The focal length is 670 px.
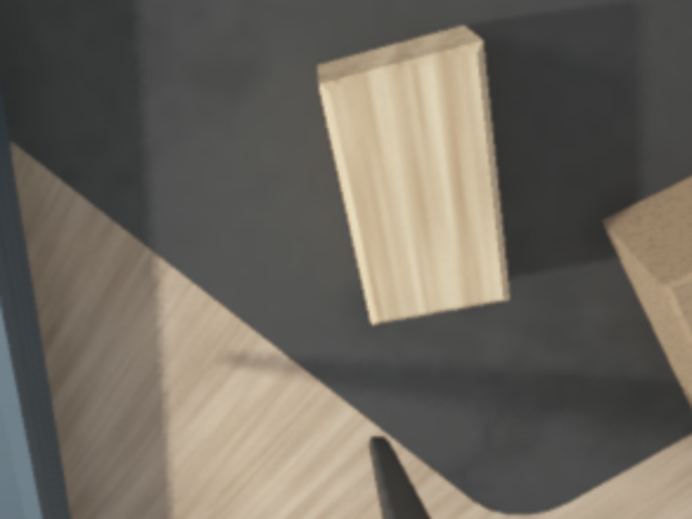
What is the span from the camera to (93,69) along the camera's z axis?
0.379 ft

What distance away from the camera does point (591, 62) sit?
0.12m

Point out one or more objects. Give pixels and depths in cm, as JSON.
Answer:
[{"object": "block", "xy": [418, 174], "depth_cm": 11.3}]

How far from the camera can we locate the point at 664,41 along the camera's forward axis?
122 millimetres

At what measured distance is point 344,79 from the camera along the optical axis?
0.11 m

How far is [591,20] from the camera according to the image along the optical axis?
11.9 cm

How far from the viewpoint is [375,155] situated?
111 millimetres

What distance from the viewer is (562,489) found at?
0.17 meters
